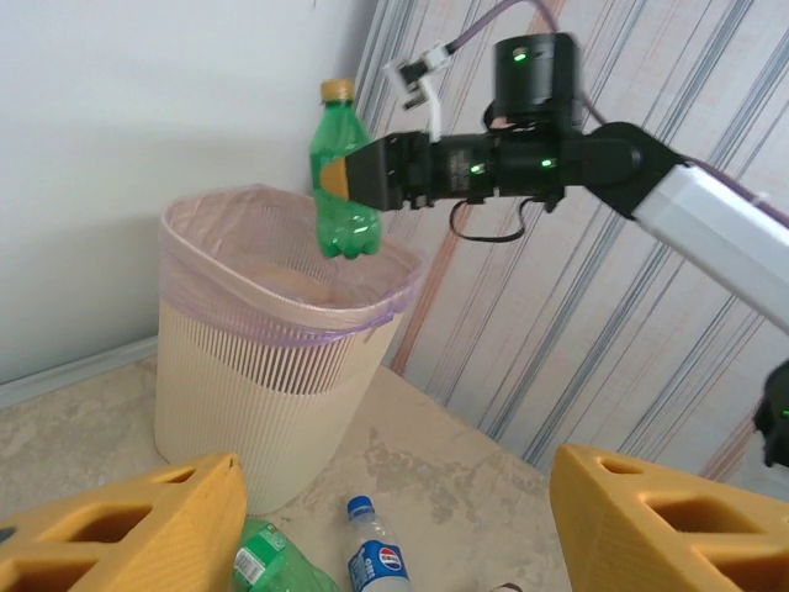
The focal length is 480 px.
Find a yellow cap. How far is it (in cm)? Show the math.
Location: (338, 89)
Edge pixels: (320, 91), (354, 89)
Apparent size = √((354 − 320)² + (91 − 89)²) = 34 px
Physical size ≈ 3.0 cm
Depth = focal length × physical size ÷ apparent size = 480 × 3.0 ÷ 34 = 42.4 cm
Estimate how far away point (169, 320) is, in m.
0.48
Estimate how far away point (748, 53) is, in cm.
58.7
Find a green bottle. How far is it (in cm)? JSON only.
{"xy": [349, 227], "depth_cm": 43.9}
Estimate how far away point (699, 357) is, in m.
0.69
